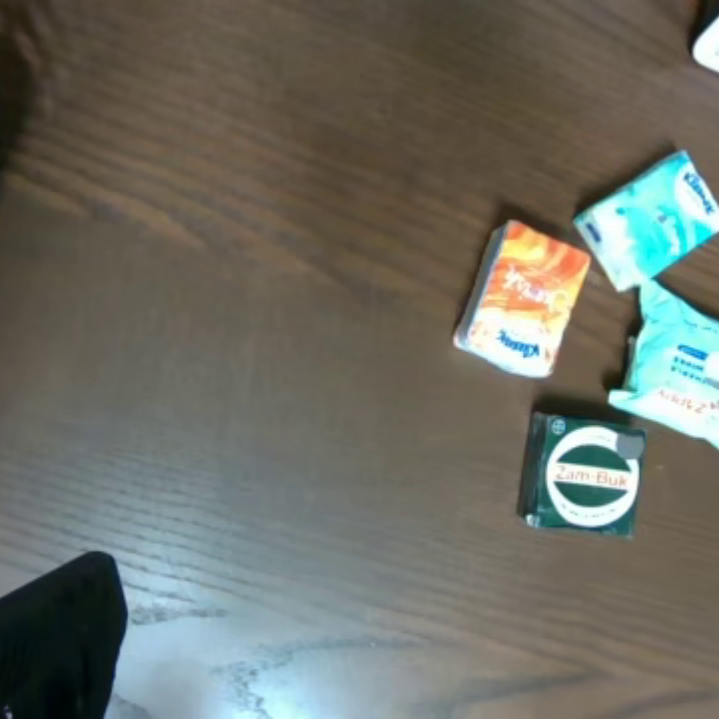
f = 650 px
Question: Which way, and how far, should the hand shift sideways to be centered on the small teal pack near [644, 228]? (in mm)
Answer: Just about 122 millimetres right.

Question: For alignment with the orange packet, what lateral step should the arm take? (in mm)
Answer: Looks like 56 millimetres right.

Question: The teal wipes pouch near [718, 386] sideways from the fingers: how far? (in mm)
Answer: Roughly 166 millimetres right for the teal wipes pouch near [718, 386].

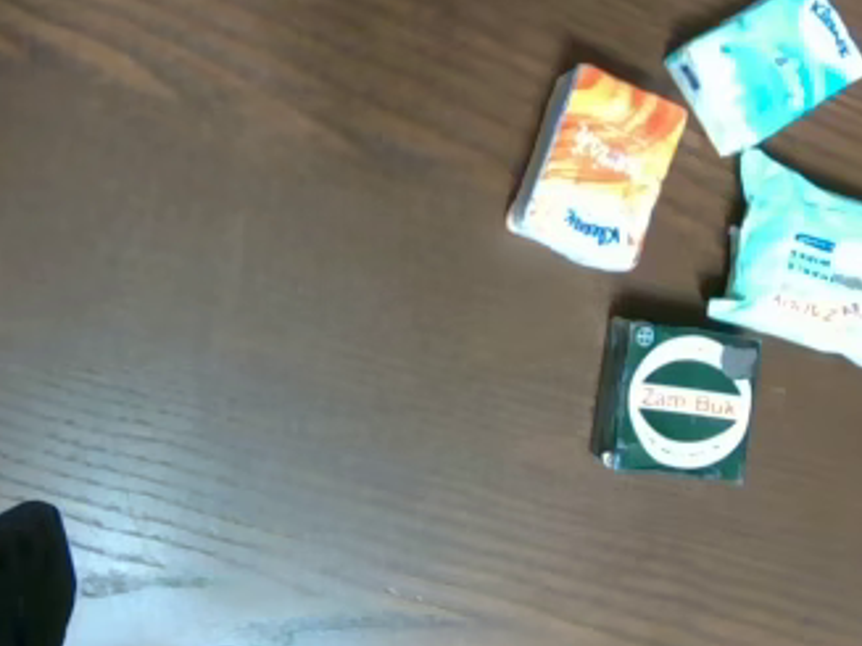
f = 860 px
Question: Which way, and how far, should the hand shift sideways to be centered on the orange packet? (in mm)
Answer: Just about 56 millimetres right.

Question: For alignment with the teal wipes pouch near [850, 275], what lateral step should the arm take? (in mm)
Answer: Looks like 163 millimetres right.

Question: The small teal pack near [773, 61] sideways from the fingers: how far? (in mm)
Answer: Roughly 129 millimetres right for the small teal pack near [773, 61].

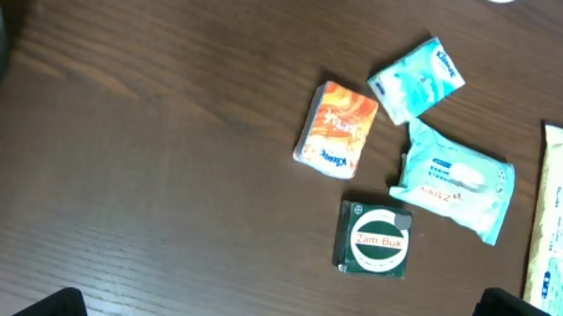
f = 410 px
Question: Which way, and how far, should the hand shift sideways to be centered on the orange packet? (in mm)
Answer: Just about 56 millimetres right.

Question: For alignment with the small teal pack near [411, 86], what lateral step should the arm take? (in mm)
Answer: Looks like 122 millimetres right.

Question: The green box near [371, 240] sideways from the fingers: how far? (in mm)
Answer: Roughly 84 millimetres right for the green box.

